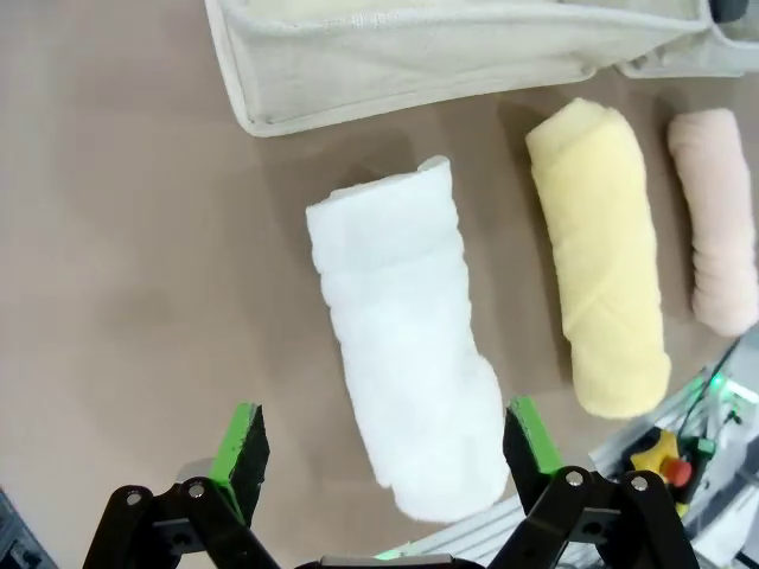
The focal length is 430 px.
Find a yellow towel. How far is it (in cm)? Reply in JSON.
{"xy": [588, 171], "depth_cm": 23.6}
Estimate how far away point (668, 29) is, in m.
0.163
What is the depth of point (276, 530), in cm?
28.6
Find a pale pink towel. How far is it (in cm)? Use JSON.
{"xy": [705, 139], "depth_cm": 27.3}
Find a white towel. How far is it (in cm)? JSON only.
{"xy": [386, 237], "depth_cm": 20.8}
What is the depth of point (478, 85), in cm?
26.1
